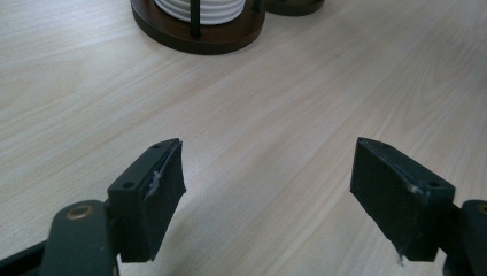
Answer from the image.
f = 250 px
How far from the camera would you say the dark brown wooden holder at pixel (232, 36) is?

About 18.7 cm

